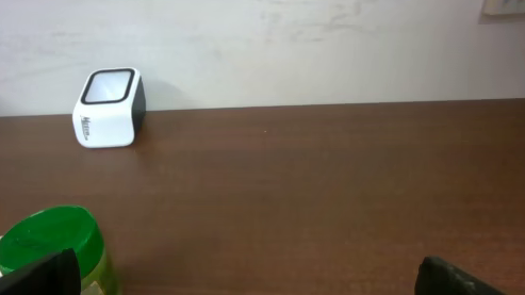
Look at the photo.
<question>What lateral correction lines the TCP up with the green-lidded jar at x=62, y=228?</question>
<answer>12.7 centimeters left, more or less.</answer>
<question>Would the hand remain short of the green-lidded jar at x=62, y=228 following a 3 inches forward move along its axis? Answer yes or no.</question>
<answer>yes</answer>
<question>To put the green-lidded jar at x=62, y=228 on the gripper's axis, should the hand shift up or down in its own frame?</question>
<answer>It's down in the gripper's frame.</answer>
